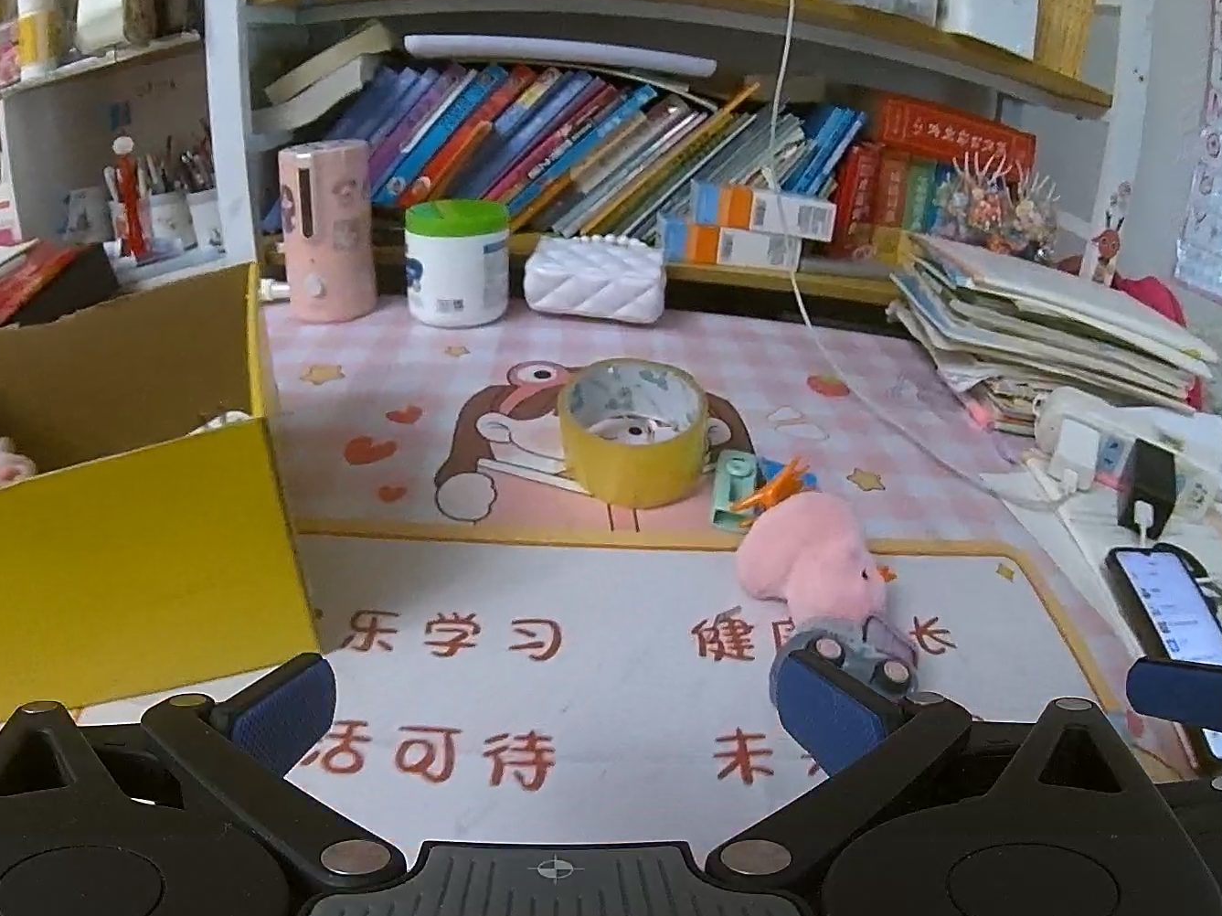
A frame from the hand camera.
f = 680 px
In distance from the camera, the white jar compared with the open yellow cardboard box at 72,539 is farther.
direction to move the pink bottle to reach the white pouch, left or right: right
Horizontal move in the image needed to bring the white pouch to the open yellow cardboard box at 72,539: left.
